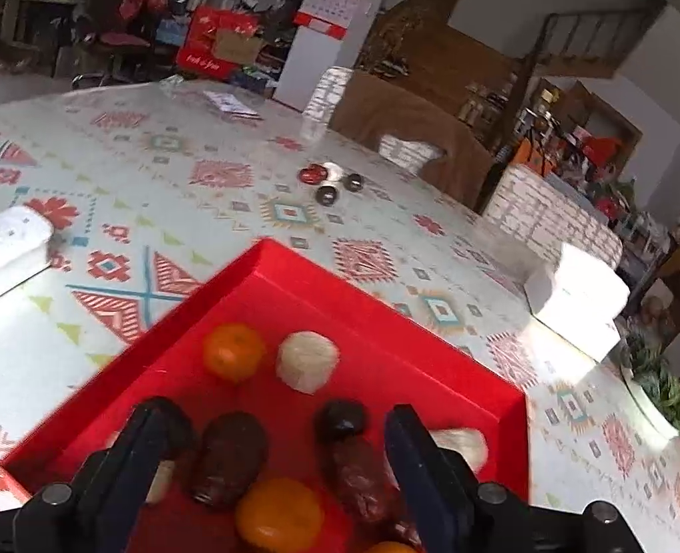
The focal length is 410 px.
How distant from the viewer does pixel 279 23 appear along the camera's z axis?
242.0 centimetres

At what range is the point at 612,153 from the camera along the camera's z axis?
8.608 feet

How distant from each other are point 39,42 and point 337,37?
2.629 metres

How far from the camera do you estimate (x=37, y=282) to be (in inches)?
8.26

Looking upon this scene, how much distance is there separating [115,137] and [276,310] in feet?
1.019

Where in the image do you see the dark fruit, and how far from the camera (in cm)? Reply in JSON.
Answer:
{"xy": [229, 457], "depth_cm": 15.9}

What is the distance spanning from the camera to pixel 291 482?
0.518ft

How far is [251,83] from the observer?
8.037 ft

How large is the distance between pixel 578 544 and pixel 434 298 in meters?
0.359

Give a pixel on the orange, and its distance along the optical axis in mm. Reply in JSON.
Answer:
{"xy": [279, 515], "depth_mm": 142}

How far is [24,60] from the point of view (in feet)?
7.975

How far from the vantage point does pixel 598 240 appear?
3.064 ft

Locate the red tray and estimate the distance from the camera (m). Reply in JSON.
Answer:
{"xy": [384, 314], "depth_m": 0.292}

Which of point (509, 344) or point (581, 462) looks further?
point (509, 344)

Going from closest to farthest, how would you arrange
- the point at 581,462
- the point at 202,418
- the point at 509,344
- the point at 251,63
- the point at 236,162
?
the point at 202,418
the point at 581,462
the point at 509,344
the point at 236,162
the point at 251,63

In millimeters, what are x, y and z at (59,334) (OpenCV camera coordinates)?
(-157, 32, 191)

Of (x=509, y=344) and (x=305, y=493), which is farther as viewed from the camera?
(x=509, y=344)

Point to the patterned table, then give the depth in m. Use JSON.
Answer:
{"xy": [157, 187], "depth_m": 0.359}

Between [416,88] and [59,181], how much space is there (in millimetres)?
3768

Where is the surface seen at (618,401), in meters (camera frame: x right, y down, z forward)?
(0.390, 0.158, 0.448)

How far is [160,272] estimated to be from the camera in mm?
272
